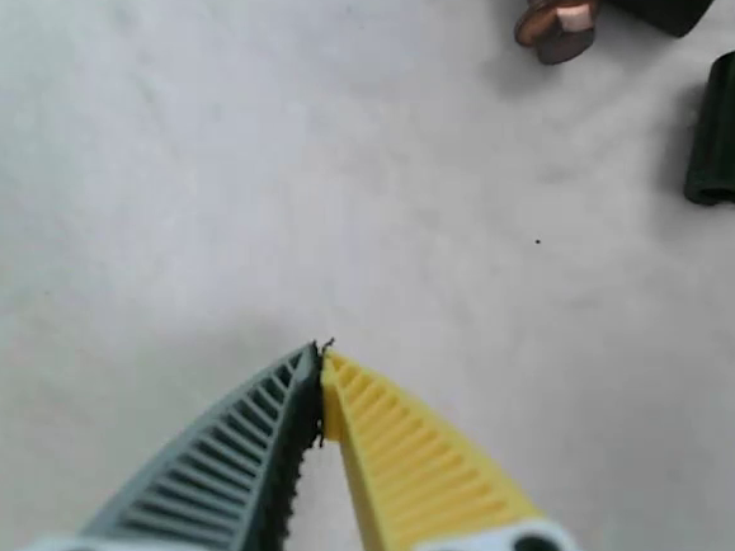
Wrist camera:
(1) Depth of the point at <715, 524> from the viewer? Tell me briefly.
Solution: About 13.3 cm.
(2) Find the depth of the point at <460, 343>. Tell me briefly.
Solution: It's 14.0 cm away.
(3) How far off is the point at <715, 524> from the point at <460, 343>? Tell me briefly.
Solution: It's about 7.0 cm.
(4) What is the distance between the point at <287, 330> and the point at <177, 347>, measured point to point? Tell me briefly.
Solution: About 2.8 cm apart.
